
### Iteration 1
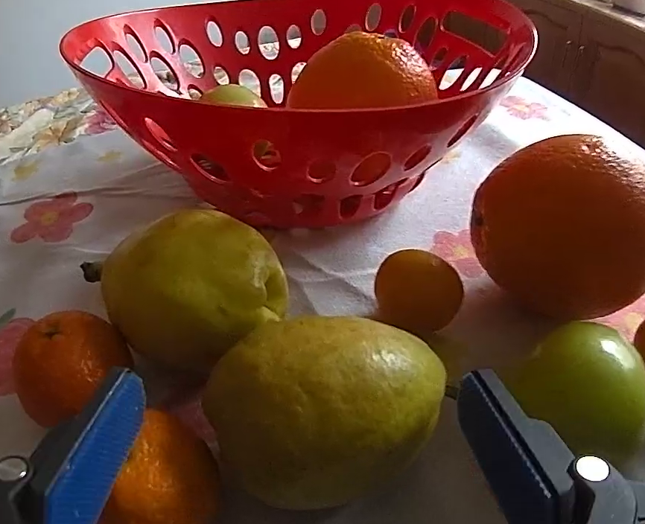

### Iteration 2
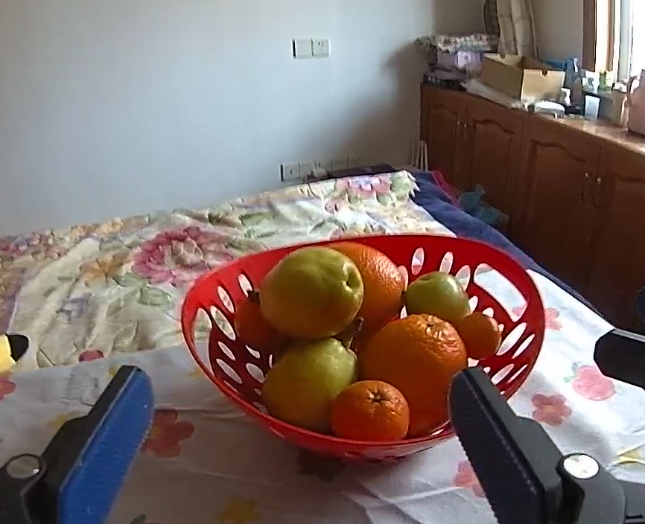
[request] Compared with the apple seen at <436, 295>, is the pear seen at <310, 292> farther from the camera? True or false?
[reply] false
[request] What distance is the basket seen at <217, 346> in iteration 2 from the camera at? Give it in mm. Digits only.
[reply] 311
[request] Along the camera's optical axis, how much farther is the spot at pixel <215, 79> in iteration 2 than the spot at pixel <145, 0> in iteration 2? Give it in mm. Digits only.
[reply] 274
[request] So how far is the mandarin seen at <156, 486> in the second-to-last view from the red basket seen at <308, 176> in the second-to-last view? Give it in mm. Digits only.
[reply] 120
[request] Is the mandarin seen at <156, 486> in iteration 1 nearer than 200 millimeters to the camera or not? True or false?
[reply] true
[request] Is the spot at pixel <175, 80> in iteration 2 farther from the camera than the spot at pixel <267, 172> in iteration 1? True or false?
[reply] true
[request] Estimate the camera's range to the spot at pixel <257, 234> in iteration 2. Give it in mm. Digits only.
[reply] 1216
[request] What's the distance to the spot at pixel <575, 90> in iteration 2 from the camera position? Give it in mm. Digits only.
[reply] 1559
